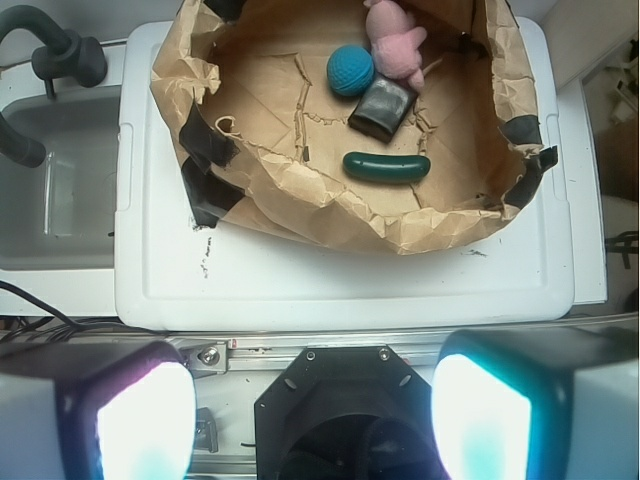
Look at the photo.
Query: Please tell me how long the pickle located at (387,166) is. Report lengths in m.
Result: 0.071 m
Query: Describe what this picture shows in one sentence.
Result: A crumpled brown paper bag patched with black tape sits open on a white surface beside a gray sink, holding a blue ball, a pink plush toy, a dark block and a green pickle-shaped object.
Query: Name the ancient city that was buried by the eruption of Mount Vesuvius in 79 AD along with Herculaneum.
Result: Pompeii
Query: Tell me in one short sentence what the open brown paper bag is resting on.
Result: The paper bag is resting on a white plastic surface.
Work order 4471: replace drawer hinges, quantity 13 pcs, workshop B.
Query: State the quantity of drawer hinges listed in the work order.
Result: 13 pcs
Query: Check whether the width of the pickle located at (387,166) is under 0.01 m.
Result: no
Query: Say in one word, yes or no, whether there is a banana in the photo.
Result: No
